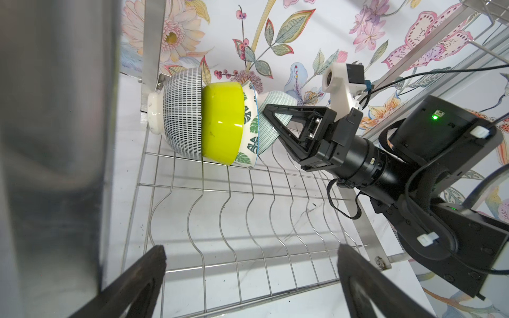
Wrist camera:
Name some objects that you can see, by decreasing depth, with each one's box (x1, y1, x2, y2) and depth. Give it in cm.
metal dish rack: [122, 0, 509, 318], 25.9 cm
yellow-green bowl: [201, 82, 244, 165], 21.1 cm

